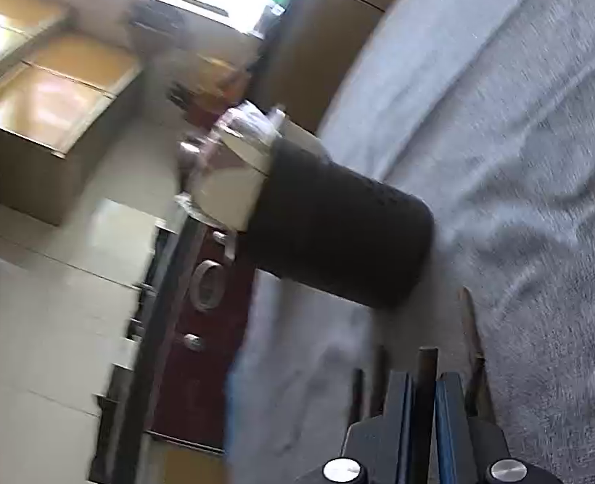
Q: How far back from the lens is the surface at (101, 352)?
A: Its depth is about 122.3 centimetres.
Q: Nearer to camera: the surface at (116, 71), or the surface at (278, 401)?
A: The surface at (278, 401) is the nearer one.
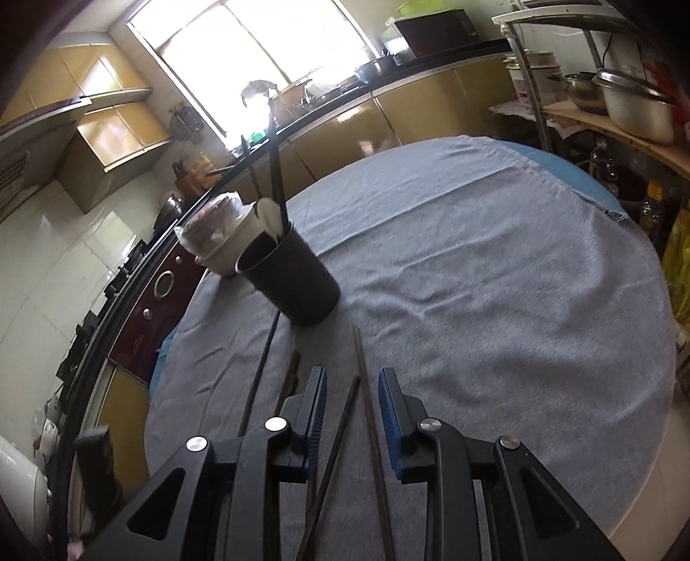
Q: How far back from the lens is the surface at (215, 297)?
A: Its depth is about 53.8 centimetres.
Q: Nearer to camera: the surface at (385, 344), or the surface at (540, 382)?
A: The surface at (540, 382) is the nearer one.
